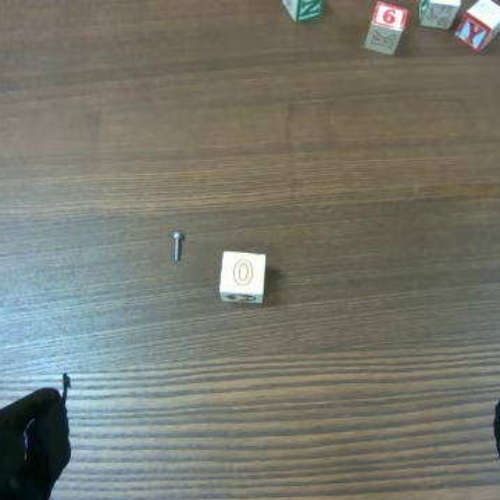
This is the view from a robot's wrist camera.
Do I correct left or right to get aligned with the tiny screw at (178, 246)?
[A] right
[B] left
[B]
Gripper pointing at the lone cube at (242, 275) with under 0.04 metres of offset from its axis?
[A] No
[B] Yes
[A]
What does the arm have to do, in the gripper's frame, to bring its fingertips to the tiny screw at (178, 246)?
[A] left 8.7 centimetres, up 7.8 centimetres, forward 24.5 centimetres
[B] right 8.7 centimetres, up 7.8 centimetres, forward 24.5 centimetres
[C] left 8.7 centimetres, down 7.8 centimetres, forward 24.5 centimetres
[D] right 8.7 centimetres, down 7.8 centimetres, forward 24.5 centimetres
[C]
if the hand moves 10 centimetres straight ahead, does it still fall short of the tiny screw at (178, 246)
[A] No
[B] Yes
[B]
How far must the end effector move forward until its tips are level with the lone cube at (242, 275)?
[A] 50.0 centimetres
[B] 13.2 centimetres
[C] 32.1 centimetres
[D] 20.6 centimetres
[D]
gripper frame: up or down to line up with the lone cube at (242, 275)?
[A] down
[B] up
[A]
